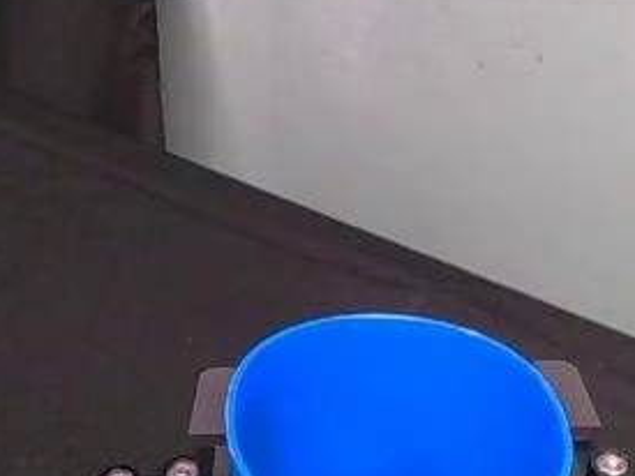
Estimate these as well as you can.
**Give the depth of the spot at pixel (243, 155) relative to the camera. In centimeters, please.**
The spot at pixel (243, 155) sits about 100.5 cm away.

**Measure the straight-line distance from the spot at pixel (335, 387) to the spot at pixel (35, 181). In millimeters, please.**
Close to 437 mm.

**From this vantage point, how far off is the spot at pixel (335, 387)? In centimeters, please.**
It's about 18.7 cm away.

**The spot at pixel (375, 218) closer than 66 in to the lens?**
Yes.

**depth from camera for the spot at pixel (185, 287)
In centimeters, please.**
The camera is 46.0 cm from the spot at pixel (185, 287).

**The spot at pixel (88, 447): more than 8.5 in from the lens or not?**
Yes.

